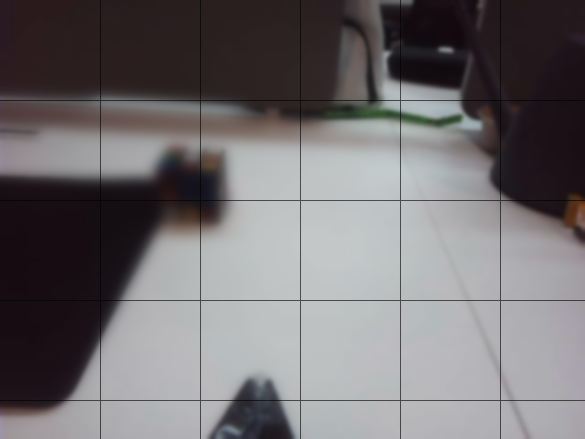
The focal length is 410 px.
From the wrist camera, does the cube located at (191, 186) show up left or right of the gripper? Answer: left
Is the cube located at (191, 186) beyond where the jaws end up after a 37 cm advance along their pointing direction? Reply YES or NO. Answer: NO
